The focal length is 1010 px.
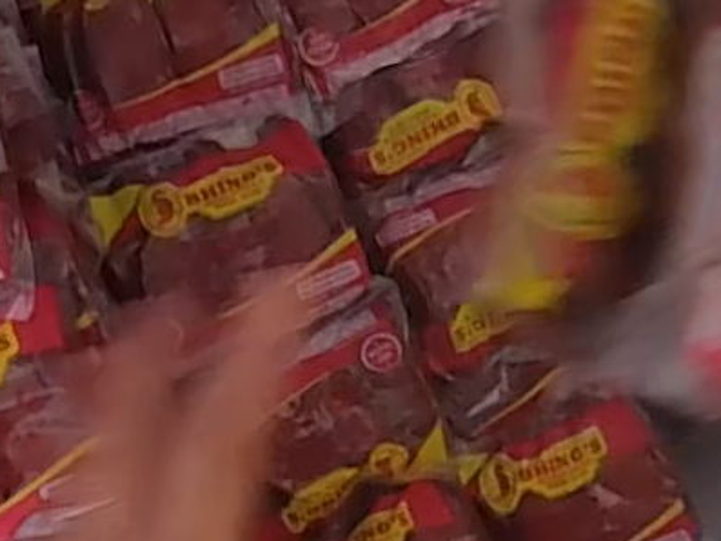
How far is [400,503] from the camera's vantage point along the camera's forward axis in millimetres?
542

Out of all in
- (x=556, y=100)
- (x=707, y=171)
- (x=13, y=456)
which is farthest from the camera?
(x=13, y=456)

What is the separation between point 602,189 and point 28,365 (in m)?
0.239

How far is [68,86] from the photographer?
53.6cm

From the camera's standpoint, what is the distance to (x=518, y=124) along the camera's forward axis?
275 mm

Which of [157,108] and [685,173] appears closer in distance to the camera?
[685,173]

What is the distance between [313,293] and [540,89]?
0.270m

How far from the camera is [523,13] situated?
27.0 cm

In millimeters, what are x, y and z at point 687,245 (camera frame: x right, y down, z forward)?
(75, -5, 240)

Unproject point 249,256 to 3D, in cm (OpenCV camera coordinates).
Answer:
(-5.7, -0.7, 51.9)

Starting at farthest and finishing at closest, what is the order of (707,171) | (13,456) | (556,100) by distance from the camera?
(13,456), (556,100), (707,171)

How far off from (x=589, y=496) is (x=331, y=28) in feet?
0.946

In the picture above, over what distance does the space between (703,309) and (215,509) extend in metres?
0.124

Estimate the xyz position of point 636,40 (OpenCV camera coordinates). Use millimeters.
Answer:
(75, -62, 289)

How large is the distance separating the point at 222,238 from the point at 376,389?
0.380ft

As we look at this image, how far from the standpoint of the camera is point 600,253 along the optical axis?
281 millimetres

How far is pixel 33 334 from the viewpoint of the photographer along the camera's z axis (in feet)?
1.322

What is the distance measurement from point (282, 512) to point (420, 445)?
83 millimetres

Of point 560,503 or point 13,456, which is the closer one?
point 13,456

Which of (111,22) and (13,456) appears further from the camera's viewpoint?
(111,22)

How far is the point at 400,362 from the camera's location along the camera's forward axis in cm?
54.6

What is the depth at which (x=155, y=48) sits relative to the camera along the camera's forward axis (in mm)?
531

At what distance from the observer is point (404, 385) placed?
547 mm
